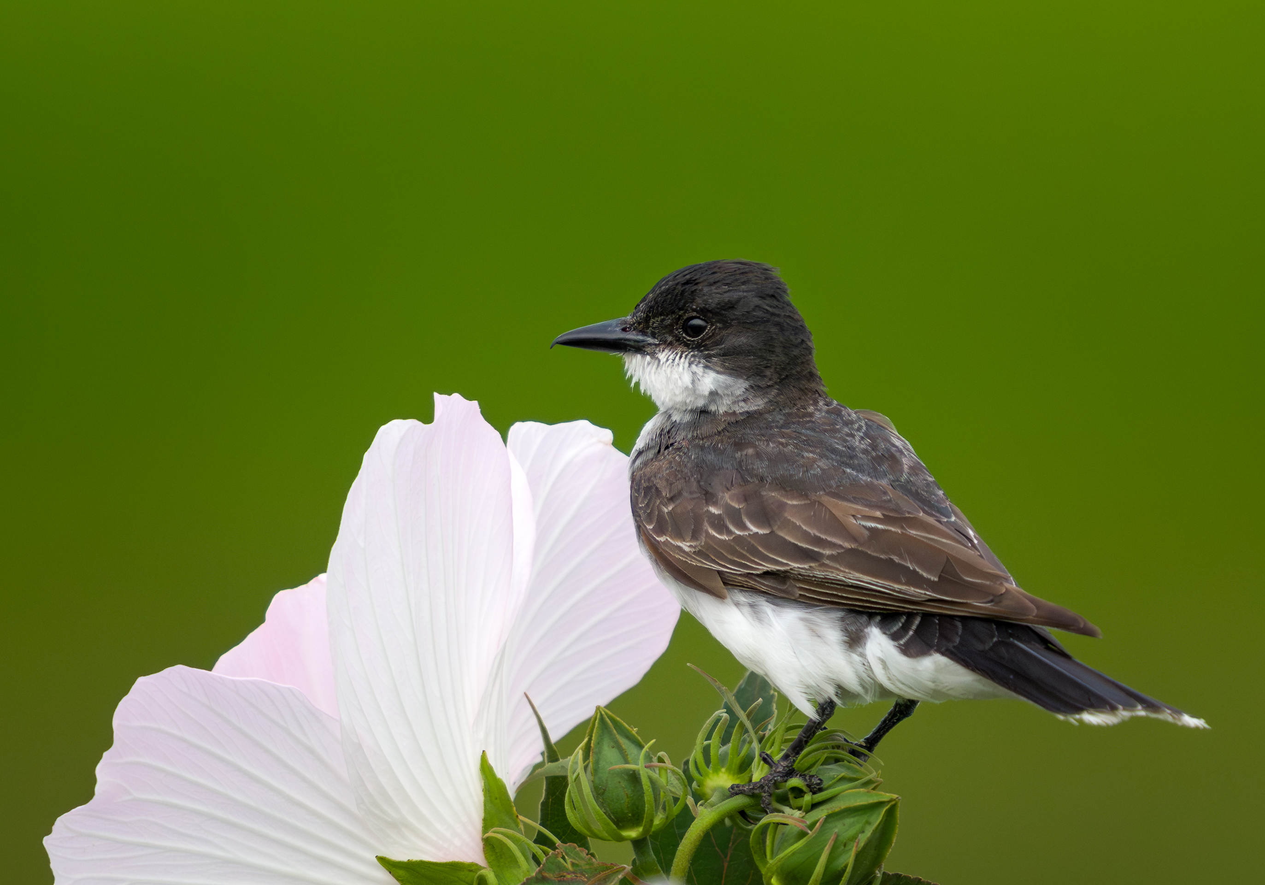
- Please check if the bird perched on stem's width goes beyond 200 millimeters.
= No.
- how long the flower petal @ (426,628) is in millimeters? Roughly is fine. Number only.
= 95
- Tell me how far into the scene the flower petal @ (426,628) sits, measured from the camera. [millimeters] Roughly is fine. Number only.
= 374
- What is the depth value of the bird perched on stem in millimeters? Roughly is fine. Number only.
= 541
